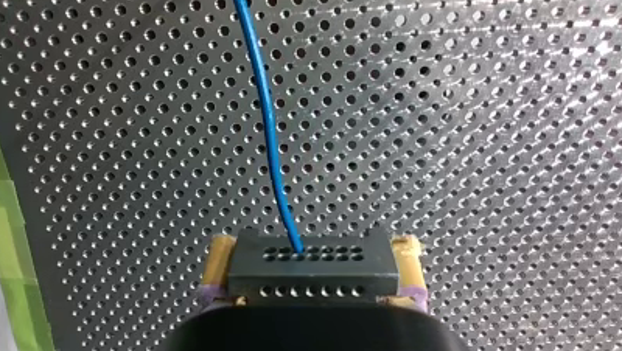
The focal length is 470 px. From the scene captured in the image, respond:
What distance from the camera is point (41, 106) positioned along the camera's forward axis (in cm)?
40.4

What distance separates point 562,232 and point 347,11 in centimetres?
28.0

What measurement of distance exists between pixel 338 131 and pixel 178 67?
144 mm

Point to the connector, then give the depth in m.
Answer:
(311, 269), 0.110 m

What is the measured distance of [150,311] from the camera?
1.586 ft

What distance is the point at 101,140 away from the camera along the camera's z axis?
414 millimetres

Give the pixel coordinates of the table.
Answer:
[490, 103]

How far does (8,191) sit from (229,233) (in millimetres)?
207

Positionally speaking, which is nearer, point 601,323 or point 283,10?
point 283,10

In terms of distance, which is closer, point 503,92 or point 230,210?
point 503,92

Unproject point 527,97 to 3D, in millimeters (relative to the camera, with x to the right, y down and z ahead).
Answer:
(179, -65, 390)

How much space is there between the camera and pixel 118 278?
1.533 ft

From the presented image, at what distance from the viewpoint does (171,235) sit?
17.63 inches

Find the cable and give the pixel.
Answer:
[268,118]

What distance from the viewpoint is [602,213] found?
1.400 feet

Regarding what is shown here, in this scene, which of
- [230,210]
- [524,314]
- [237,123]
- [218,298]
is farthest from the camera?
[524,314]

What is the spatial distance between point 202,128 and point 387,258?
320 millimetres

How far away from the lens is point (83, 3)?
0.372 m

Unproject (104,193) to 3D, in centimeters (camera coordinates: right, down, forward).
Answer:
(-19.0, 1.7, 43.3)

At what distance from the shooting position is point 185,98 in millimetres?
398
